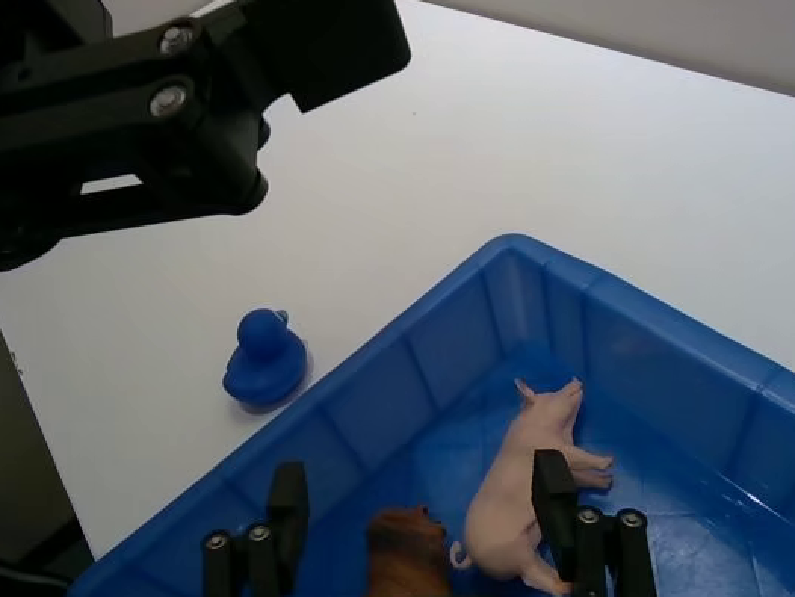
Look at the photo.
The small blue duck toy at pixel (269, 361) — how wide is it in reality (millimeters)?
42 millimeters or so.
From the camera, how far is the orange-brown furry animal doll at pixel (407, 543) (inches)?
Looks like 9.4 inches.
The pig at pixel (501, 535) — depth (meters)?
It's 0.235 meters away.
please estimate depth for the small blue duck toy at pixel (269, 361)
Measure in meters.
I'd estimate 0.326 meters.
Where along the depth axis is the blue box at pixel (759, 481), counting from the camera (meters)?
Approximately 0.229 meters.
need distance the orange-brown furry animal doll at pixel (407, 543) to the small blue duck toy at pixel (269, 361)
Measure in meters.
Estimated: 0.134 meters.
